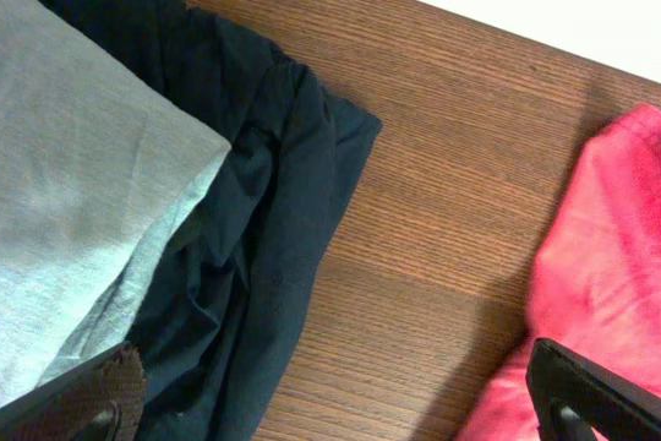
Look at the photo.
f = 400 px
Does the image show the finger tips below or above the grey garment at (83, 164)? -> The finger tips appear below the grey garment at (83, 164) in the image.
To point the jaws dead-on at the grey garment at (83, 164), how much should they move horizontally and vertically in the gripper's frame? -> Move 82mm left and 32mm up.
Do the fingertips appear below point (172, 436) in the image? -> No.
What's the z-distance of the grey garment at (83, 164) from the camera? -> Close to 129mm.
